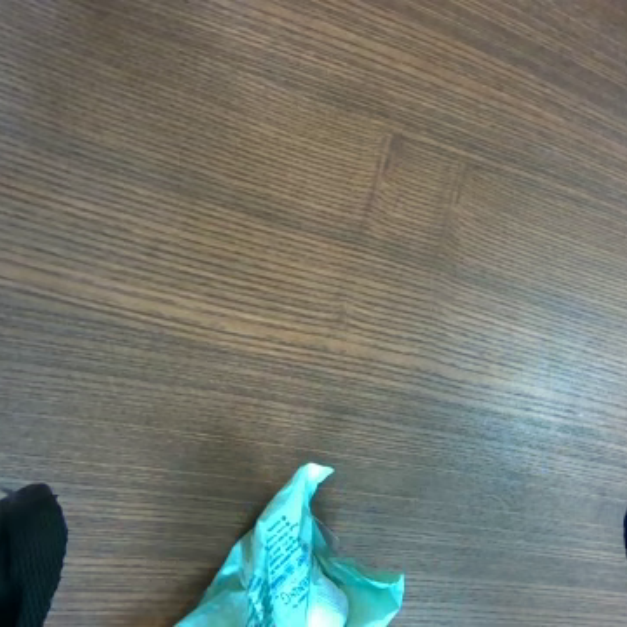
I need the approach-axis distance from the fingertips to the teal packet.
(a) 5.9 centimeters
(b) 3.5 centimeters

a

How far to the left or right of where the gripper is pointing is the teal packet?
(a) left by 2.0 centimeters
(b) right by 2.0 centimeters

a

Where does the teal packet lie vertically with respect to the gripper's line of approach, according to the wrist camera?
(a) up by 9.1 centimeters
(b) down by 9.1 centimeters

b

